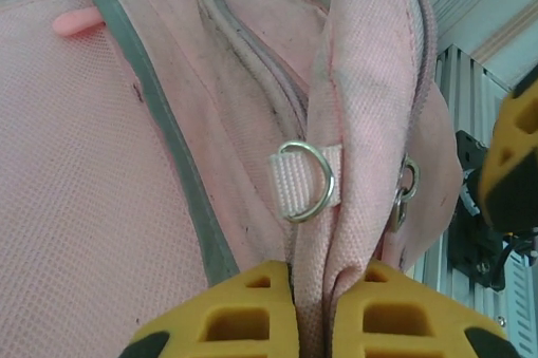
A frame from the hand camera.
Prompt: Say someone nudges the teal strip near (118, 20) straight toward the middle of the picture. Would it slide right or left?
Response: right

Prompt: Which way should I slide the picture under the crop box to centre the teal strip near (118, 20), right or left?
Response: right

